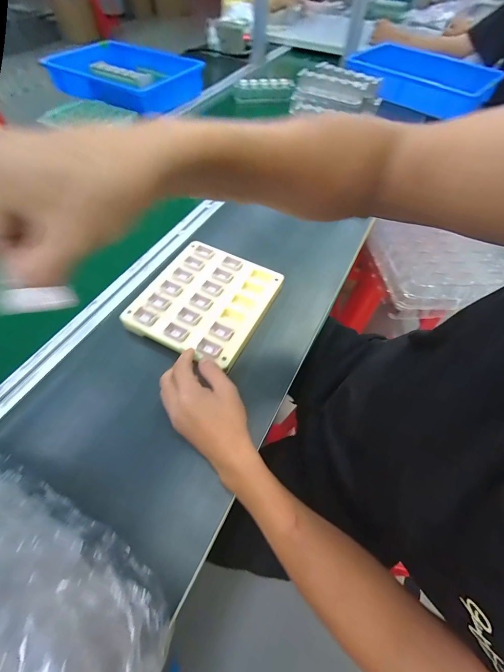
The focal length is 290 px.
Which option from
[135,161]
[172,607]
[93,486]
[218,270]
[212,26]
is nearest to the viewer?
[135,161]

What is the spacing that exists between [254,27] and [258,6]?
18.2 cm

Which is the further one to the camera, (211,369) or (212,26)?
(212,26)

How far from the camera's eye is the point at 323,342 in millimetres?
605

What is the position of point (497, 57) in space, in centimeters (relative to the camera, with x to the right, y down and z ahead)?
(87.8, -100.0, 108.5)

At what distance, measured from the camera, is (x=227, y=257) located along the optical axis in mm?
500

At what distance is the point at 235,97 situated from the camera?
98.9 cm

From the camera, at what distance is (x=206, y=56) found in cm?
118.9

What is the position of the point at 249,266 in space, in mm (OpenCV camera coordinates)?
(-4, -117, 496)

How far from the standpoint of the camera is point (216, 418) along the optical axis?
12.43 inches

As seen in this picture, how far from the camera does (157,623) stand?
0.781 ft

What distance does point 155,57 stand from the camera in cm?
98.4

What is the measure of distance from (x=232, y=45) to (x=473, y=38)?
872 millimetres

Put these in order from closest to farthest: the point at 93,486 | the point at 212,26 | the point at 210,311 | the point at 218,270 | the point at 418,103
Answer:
the point at 93,486 < the point at 210,311 < the point at 218,270 < the point at 418,103 < the point at 212,26

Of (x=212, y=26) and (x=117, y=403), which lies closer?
(x=117, y=403)

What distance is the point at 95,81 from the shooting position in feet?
2.700

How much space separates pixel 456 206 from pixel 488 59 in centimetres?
143.7

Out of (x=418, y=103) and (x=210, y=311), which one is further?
(x=418, y=103)

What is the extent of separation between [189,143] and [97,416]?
32.8 centimetres

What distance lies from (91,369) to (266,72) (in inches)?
57.12

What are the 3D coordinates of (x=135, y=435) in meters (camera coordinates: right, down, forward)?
(-0.151, 0.129, 0.371)

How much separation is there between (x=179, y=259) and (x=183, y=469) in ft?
1.067

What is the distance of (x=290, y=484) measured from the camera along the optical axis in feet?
1.444
